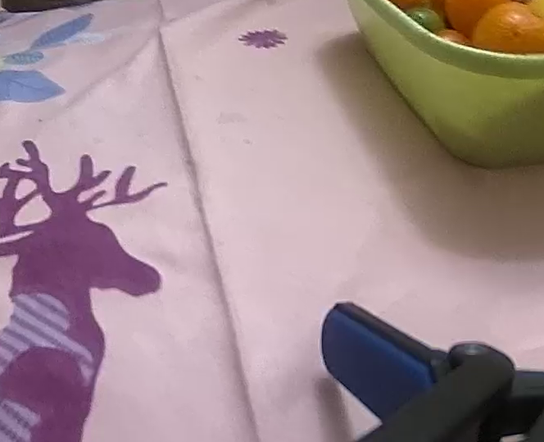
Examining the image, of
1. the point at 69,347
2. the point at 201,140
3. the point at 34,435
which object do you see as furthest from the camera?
the point at 201,140

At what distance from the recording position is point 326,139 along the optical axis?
242 millimetres

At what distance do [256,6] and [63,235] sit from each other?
20.7 centimetres

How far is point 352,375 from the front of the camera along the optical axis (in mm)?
130

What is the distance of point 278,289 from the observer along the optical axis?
0.181 m

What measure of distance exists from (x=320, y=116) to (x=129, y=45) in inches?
4.95

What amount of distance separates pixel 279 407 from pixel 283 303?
0.035 meters

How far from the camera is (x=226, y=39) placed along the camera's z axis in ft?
1.033

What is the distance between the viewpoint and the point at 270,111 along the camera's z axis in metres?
0.259

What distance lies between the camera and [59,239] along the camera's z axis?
7.89 inches

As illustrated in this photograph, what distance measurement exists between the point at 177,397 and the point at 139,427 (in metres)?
0.013

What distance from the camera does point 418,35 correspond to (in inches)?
7.59

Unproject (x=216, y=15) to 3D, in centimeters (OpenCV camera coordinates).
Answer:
(-2.8, -11.4, 32.6)

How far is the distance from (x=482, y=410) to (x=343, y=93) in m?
0.204

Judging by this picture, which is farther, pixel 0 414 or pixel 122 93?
pixel 122 93

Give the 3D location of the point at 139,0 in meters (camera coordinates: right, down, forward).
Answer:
(-0.083, -0.143, 0.372)

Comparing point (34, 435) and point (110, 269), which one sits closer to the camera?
point (34, 435)

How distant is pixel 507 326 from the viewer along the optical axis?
170 millimetres

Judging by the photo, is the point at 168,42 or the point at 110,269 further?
the point at 168,42

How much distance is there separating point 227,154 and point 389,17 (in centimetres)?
8.1

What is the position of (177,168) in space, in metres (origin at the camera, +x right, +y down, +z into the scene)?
(-0.036, -0.020, 0.229)

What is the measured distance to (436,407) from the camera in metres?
0.082

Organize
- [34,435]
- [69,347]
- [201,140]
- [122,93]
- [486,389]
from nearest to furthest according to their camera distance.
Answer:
1. [486,389]
2. [34,435]
3. [69,347]
4. [201,140]
5. [122,93]
